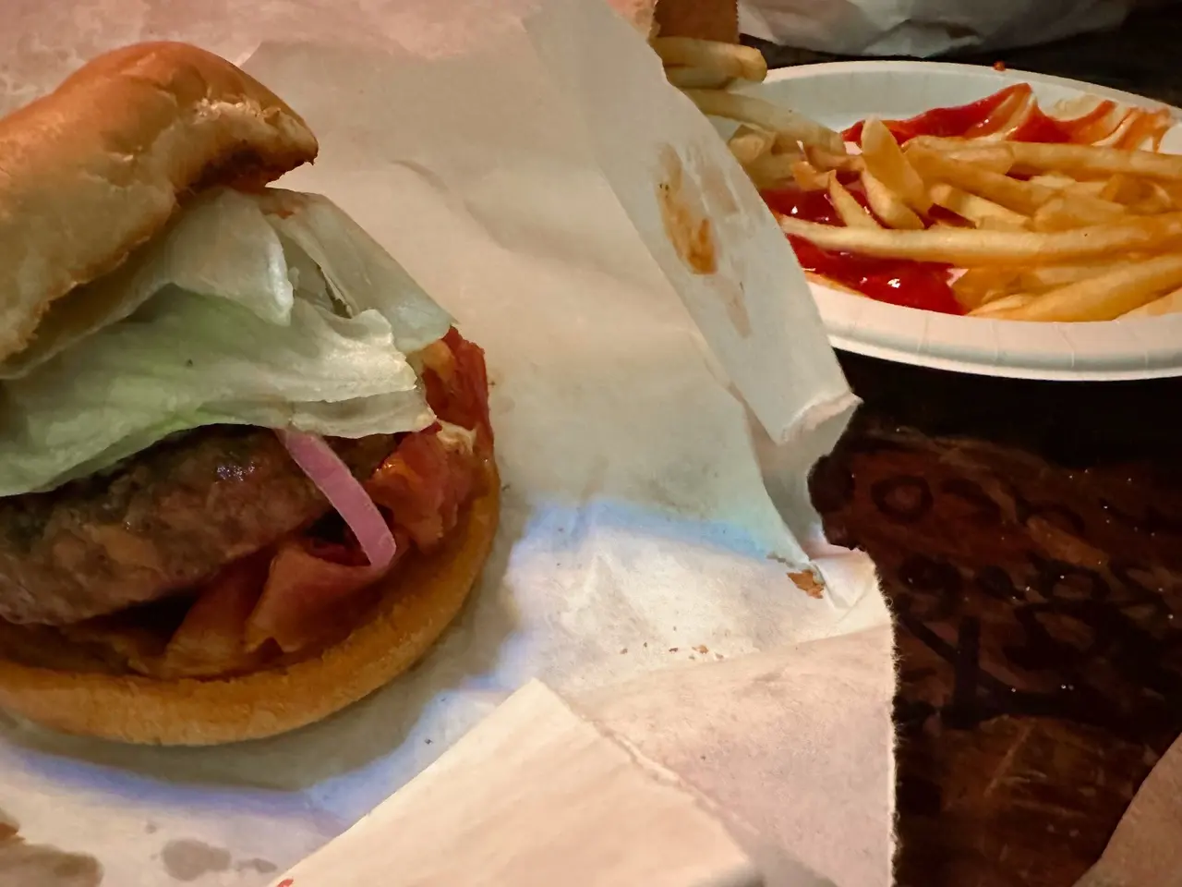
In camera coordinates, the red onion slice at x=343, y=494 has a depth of thirty-three centimetres.
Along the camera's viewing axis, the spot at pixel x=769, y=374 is thirty-six centimetres out.
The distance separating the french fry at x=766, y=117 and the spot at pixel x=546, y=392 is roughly sixteen centimetres.
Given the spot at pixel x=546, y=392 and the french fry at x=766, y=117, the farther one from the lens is the french fry at x=766, y=117.
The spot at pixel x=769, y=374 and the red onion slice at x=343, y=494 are ten centimetres apart.
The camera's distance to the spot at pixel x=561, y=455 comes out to thirty-nine centimetres.
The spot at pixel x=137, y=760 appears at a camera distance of thirty-four centimetres.
